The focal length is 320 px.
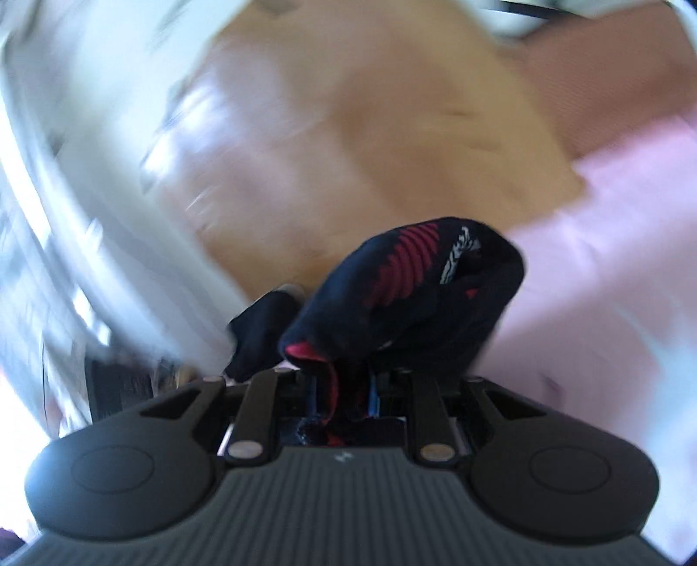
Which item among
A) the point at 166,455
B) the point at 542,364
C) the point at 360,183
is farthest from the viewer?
the point at 360,183

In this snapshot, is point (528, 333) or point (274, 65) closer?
point (528, 333)

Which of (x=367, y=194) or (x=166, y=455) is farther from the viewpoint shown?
(x=367, y=194)

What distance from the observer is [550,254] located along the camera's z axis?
1.130ft

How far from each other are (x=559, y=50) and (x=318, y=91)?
0.322 metres

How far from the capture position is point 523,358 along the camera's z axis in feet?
0.843

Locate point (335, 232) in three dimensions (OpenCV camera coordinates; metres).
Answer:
(-0.004, -0.077, 0.528)

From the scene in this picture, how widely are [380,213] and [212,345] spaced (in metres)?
0.792

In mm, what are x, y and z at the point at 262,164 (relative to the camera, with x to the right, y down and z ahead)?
(-126, -193, 508)

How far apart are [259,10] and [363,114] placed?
0.767 ft

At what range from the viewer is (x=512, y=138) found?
0.316m

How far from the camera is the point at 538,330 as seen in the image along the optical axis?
10.61 inches

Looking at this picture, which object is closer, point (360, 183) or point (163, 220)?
point (360, 183)

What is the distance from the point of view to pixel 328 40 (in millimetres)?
341

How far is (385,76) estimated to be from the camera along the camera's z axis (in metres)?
0.345

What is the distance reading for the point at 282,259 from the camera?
2.031 ft

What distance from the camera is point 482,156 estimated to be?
1.149ft

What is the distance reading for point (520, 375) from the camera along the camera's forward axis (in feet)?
0.802

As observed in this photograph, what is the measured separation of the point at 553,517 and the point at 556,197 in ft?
1.317

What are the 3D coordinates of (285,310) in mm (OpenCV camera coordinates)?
(-106, 63, 653)

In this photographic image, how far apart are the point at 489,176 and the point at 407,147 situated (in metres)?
0.113

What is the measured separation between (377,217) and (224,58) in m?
0.371

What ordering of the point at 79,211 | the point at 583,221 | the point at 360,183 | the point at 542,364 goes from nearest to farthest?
the point at 542,364
the point at 583,221
the point at 360,183
the point at 79,211
